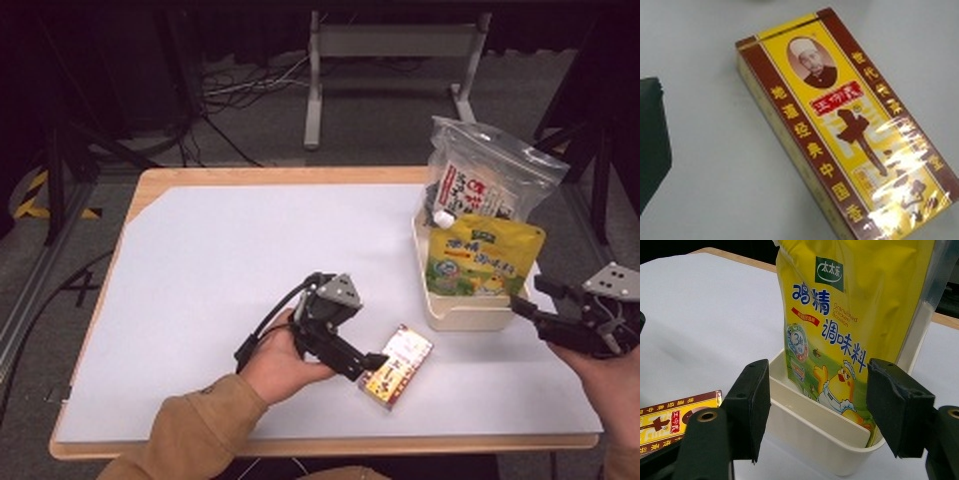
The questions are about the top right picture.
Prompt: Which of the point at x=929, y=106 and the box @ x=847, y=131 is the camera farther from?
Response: The point at x=929, y=106 sits farther back.

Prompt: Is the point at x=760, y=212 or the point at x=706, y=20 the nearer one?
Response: That would be the point at x=760, y=212.

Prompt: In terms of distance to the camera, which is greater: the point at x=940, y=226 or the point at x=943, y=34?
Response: I'd go with the point at x=943, y=34.

